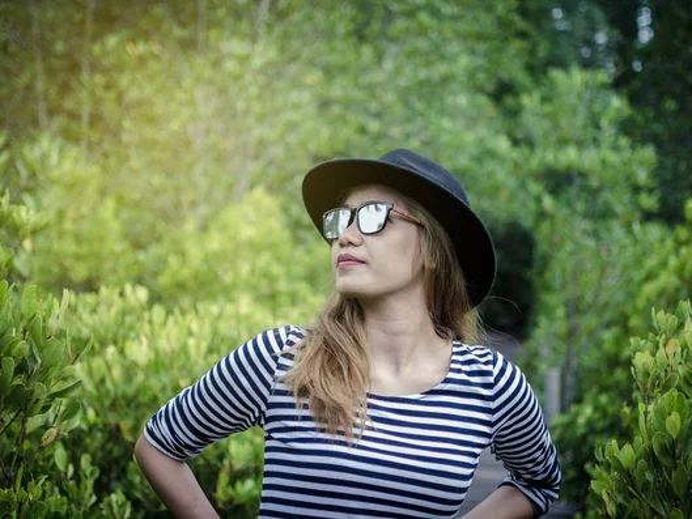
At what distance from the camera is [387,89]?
11.7 m

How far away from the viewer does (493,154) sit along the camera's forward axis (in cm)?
1197

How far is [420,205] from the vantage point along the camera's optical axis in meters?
2.46

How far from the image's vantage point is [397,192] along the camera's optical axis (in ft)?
8.02

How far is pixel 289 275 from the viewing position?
8136 millimetres

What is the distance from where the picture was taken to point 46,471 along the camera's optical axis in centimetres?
301

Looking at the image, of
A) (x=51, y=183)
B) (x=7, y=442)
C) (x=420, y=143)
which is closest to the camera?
(x=7, y=442)

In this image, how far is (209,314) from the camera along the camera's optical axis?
507 cm

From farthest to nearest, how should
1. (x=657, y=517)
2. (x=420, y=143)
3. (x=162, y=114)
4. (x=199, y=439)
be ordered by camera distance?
(x=420, y=143)
(x=162, y=114)
(x=199, y=439)
(x=657, y=517)

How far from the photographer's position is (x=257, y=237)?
745 cm

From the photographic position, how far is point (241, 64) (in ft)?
26.8

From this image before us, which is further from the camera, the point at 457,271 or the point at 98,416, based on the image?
the point at 98,416

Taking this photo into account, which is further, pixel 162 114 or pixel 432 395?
pixel 162 114

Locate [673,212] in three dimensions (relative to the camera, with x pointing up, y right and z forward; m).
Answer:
(0.50, 3.49, 9.12)

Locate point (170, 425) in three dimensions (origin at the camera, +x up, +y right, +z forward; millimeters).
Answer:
(-442, -466, 2278)

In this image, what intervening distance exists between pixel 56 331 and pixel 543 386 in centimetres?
750

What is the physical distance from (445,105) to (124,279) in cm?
820

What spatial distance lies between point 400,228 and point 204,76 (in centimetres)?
641

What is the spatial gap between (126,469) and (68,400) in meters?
0.86

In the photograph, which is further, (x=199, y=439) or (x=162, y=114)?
(x=162, y=114)

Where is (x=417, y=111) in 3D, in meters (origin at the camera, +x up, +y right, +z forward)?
(2.14, 1.04, 12.41)

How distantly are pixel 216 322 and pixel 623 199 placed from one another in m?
4.77

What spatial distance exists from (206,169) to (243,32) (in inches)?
58.2
